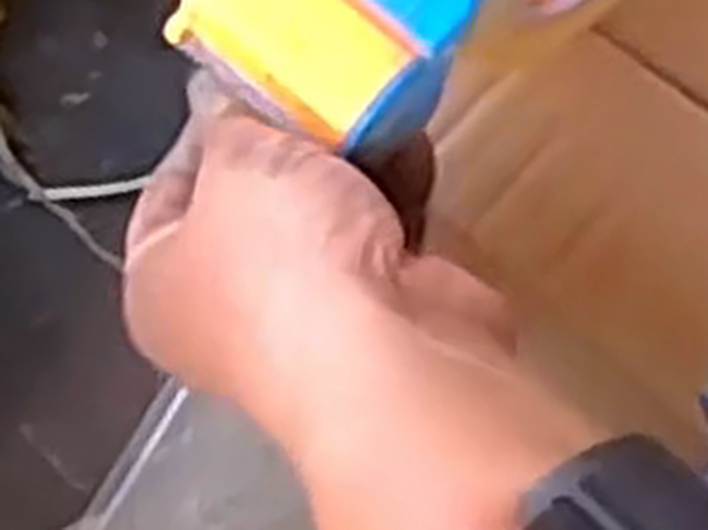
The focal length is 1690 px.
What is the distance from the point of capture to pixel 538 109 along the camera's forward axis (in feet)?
1.629

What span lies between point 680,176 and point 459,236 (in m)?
0.067

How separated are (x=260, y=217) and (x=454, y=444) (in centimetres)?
7.4

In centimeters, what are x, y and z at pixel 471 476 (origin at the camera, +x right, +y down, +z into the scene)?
(2.3, 4.1, 33.1)

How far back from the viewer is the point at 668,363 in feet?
1.569

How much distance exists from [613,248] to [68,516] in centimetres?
34.4

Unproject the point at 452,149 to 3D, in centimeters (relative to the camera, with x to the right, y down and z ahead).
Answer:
(2.9, -3.4, 49.7)

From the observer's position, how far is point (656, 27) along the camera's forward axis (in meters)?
0.507

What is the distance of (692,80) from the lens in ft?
1.640

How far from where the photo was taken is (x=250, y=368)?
1.204 ft

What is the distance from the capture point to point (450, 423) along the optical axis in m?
0.340

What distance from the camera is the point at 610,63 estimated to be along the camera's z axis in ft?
1.637

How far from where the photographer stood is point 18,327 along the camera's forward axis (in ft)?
2.560

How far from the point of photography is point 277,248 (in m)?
0.371

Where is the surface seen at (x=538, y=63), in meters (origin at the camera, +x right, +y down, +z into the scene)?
(0.055, -0.060, 0.501)
